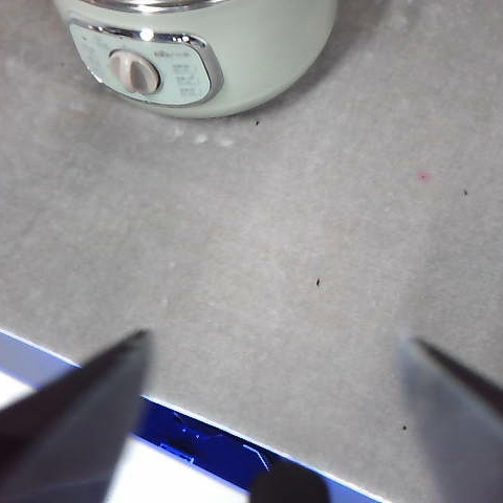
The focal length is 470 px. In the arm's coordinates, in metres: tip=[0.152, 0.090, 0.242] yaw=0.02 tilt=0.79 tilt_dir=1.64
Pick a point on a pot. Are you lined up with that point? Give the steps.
Pot: at (244, 63)
Where the gripper would land if it went straight down: (296, 413)
Gap right in the picture ~ -0.038 m
Gap up in the picture ~ 0.252 m
Picture right, in the arm's axes = (cos(yaw), sin(yaw)) = (cos(0.02), sin(0.02)) = (1.000, 0.020)
Picture up, in the arm's axes = (-sin(yaw), cos(yaw)) = (-0.020, 1.000)
Move = gap right * picture right + gap up * picture up = -0.038 * (1.000, 0.020) + 0.252 * (-0.020, 1.000) = (-0.043, 0.251) m
Goal = tip + move = (0.152, 0.090) + (-0.043, 0.251) = (0.109, 0.341) m
Distance to move = sqrt((-0.043)**2 + 0.251**2) = 0.255 m
Lined up (within 0.02 m)? 0.255 >= 0.02, so no
